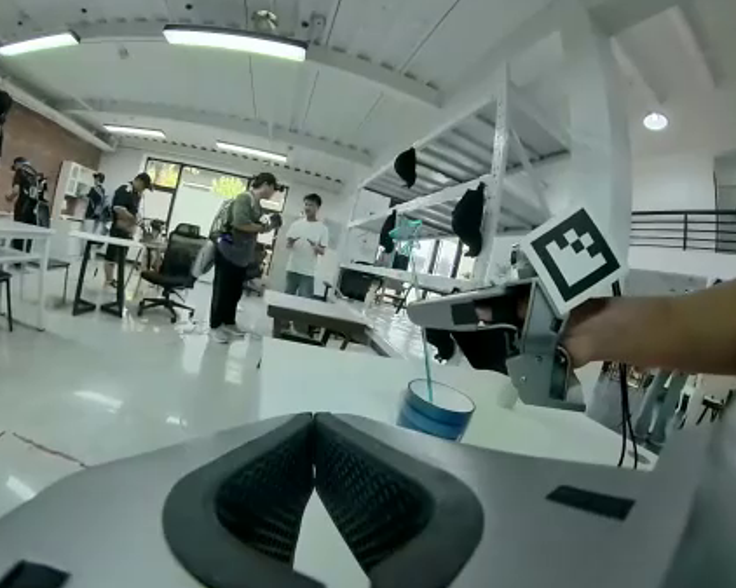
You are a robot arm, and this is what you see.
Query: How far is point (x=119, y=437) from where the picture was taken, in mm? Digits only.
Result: 846
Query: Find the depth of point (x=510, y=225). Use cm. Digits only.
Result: 160.8
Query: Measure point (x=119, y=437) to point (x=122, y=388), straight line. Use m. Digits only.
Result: 0.476
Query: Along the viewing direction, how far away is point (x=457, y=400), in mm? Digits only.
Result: 299
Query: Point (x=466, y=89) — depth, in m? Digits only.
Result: 2.226
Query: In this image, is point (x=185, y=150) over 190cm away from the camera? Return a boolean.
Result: true
